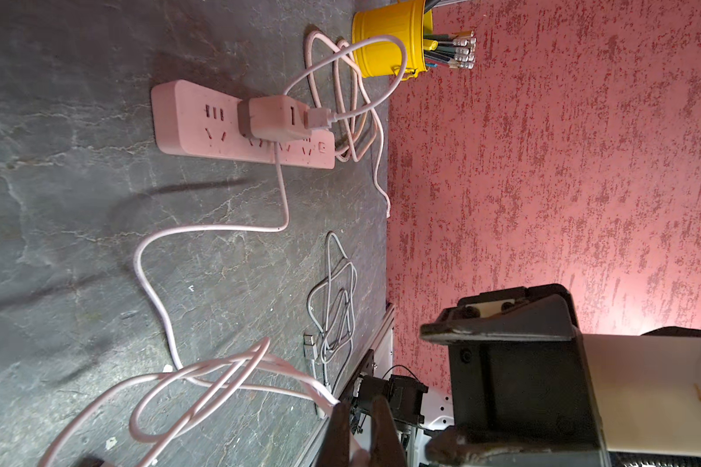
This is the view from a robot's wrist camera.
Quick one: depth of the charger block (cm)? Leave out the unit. 22.4
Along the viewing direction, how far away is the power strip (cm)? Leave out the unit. 20.2
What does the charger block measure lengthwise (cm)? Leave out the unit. 5.5
